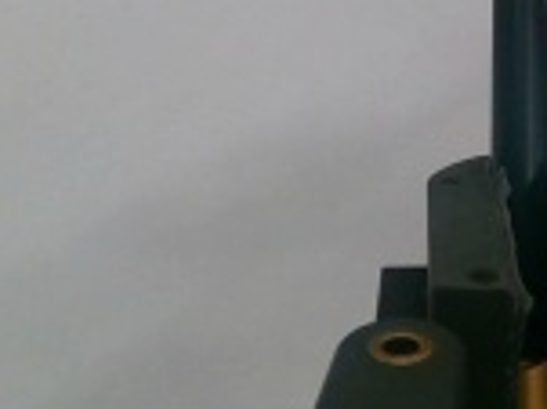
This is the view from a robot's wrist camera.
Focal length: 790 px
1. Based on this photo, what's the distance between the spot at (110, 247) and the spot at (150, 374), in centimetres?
4.6 cm or so.
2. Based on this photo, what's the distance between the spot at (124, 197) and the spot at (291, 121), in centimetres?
7.5 cm or so.
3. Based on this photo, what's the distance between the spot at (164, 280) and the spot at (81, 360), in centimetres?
3.4 cm or so.
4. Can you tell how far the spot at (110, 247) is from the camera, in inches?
Maybe 9.3 in.
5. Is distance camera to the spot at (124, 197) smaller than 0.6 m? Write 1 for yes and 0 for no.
1
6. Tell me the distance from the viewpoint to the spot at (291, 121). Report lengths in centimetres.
Close to 29.9 cm.
